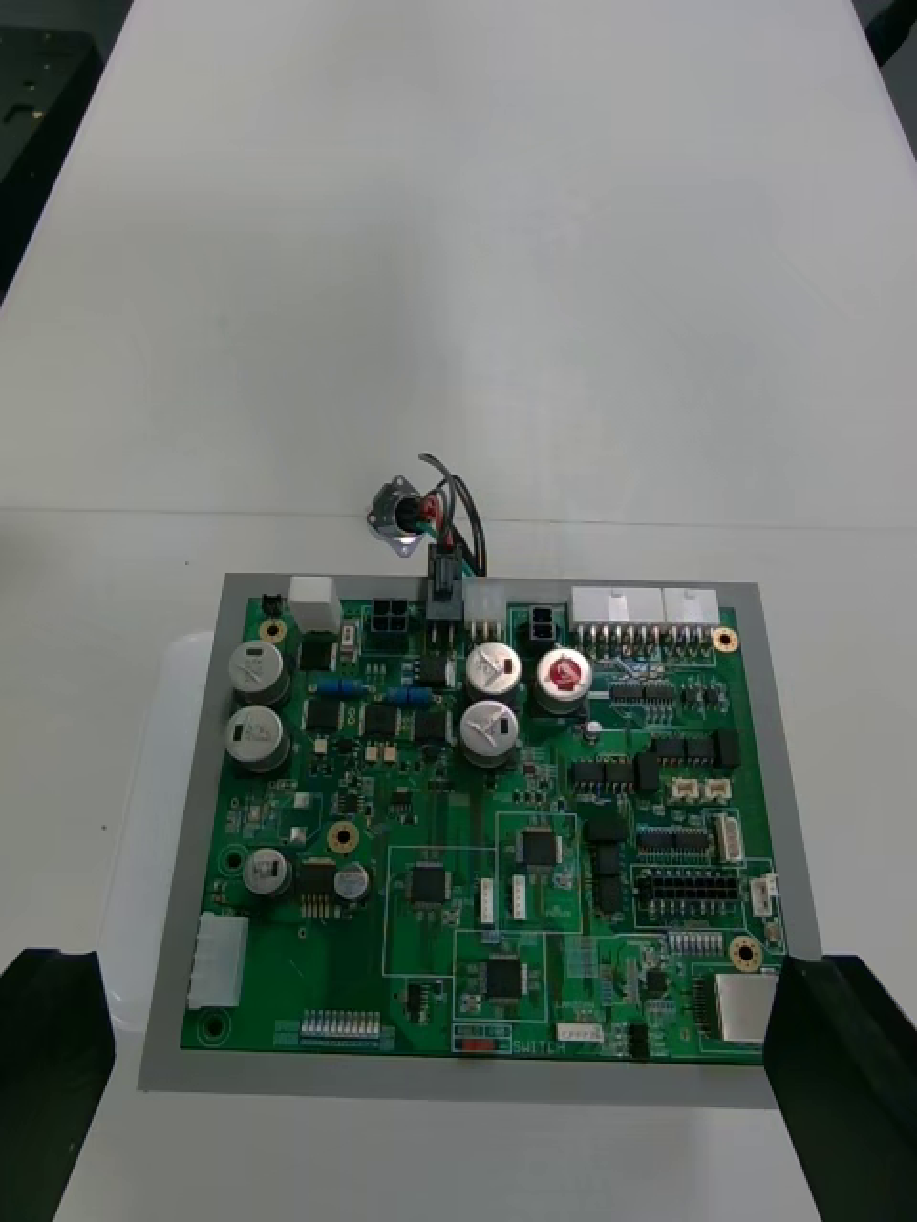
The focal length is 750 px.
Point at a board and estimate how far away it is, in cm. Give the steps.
Location: (562, 898)
Edge pixels: (213, 825), (768, 836)
Size in the image = √((768 − 213)² + (836 − 825)²) = 555 px
Real size ≈ 17.3 cm
Distance = focal length × real size / size in the image = 750 × 17.3 / 555 = 23.4 cm
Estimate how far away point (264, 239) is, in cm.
58.0
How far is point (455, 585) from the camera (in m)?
0.260
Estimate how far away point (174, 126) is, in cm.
65.5
